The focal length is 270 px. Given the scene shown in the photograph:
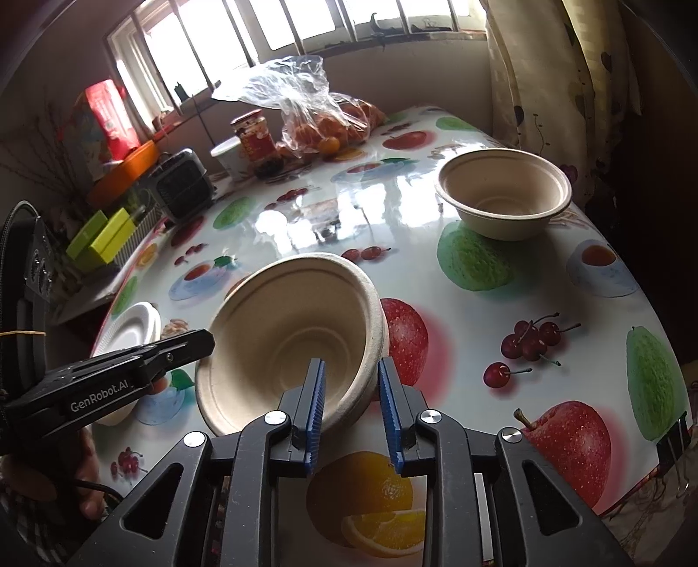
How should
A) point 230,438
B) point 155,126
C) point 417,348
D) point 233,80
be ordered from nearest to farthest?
1. point 230,438
2. point 417,348
3. point 233,80
4. point 155,126

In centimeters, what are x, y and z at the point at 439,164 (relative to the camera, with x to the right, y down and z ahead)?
(12.8, -18.5, 32.9)

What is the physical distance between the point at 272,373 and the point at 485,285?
17.7 centimetres

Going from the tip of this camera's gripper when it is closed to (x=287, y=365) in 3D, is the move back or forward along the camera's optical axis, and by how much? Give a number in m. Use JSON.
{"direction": "forward", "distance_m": 0.059}

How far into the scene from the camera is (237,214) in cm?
40.4

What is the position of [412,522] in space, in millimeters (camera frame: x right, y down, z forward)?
(37, 128, 109)

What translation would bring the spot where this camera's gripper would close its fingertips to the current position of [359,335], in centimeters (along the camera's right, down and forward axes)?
(0.6, -1.2, 3.7)

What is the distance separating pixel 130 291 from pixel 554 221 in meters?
0.637

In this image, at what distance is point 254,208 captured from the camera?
394mm

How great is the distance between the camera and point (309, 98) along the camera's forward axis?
42.7 cm

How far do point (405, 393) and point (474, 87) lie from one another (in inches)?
31.51

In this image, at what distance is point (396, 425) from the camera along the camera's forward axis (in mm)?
76

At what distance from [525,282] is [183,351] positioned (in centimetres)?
25.1

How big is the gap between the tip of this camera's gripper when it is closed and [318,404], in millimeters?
38

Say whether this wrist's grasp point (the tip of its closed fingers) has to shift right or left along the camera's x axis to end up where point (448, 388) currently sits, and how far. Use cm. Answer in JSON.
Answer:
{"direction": "right", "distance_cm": 6.3}

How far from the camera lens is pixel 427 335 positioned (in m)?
0.184

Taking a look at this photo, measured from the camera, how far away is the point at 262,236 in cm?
33.2

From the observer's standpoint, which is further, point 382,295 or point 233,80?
point 233,80

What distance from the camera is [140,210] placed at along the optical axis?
574 mm

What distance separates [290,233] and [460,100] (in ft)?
2.081

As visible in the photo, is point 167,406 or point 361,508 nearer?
point 361,508

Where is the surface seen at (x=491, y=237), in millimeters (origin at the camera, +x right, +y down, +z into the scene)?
(123, -50, 202)

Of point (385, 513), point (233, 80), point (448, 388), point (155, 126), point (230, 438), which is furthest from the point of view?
point (155, 126)

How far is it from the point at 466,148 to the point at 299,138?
304mm

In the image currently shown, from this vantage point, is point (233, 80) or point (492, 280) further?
point (233, 80)

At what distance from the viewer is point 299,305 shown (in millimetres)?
193

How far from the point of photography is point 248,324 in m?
0.189
